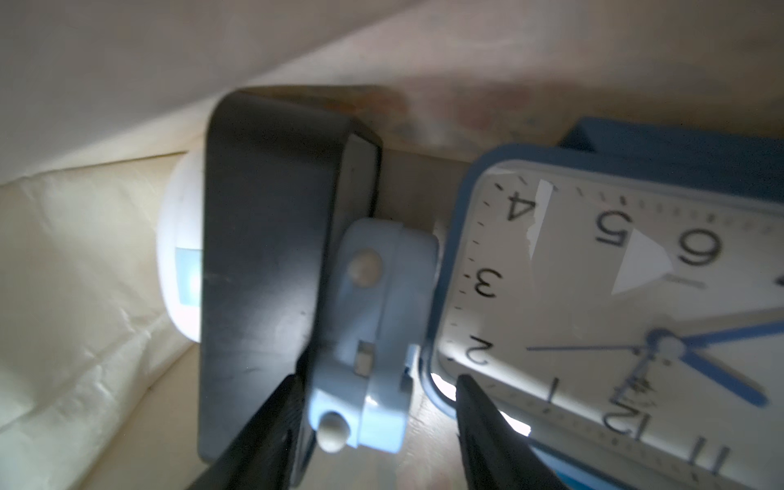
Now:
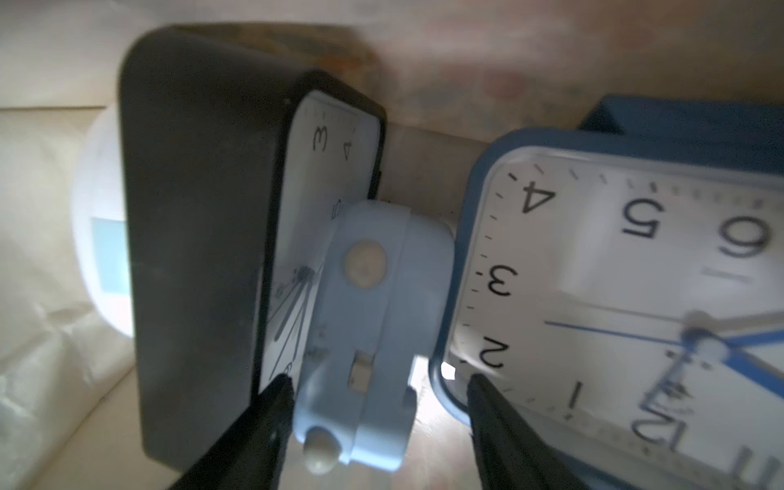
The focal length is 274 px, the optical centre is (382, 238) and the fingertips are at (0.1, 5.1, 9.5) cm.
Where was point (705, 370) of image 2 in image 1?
[666, 366]
